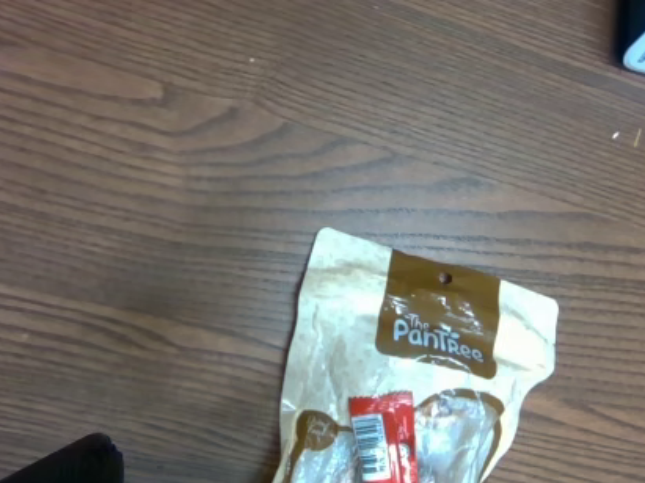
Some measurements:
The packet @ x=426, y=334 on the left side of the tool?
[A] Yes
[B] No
B
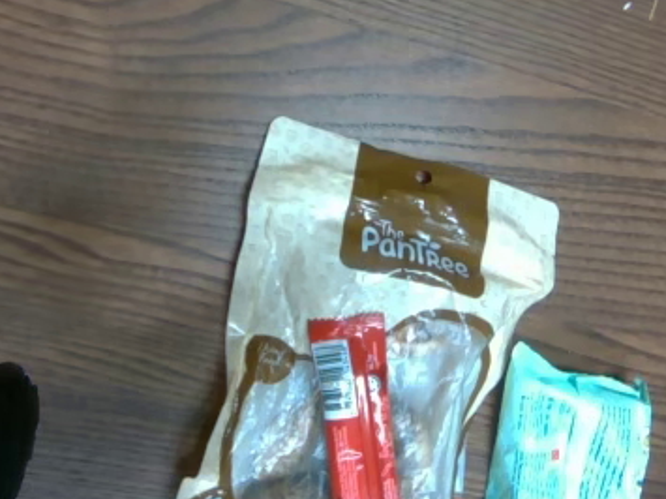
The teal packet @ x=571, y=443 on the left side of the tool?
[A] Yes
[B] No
B
